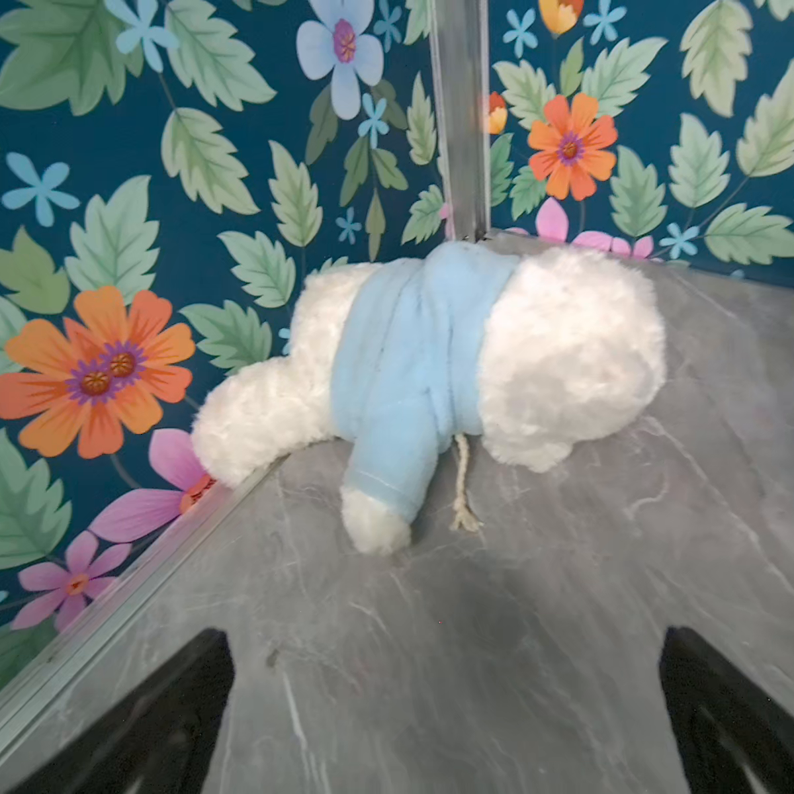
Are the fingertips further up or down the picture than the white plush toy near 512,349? down
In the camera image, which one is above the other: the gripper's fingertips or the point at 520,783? the gripper's fingertips
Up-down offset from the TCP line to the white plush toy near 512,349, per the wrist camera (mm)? up 15 millimeters
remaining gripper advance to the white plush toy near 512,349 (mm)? approximately 132 millimeters
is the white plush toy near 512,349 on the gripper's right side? yes
